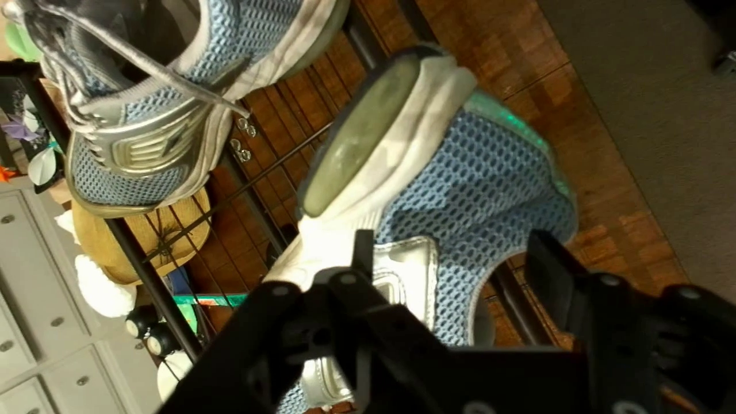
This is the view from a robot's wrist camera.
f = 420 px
The shoe @ (460, 184) closer than 110 millimeters to the lens? Return a boolean.
False
What depth would a depth sensor at the camera report for point (62, 46)? Answer in mm.
176 millimeters
Along the viewing direction, how far away is point (440, 214)? Answer in mm.
167 millimeters
Depth estimate for point (39, 272), please. Answer in mm.
1680 millimeters
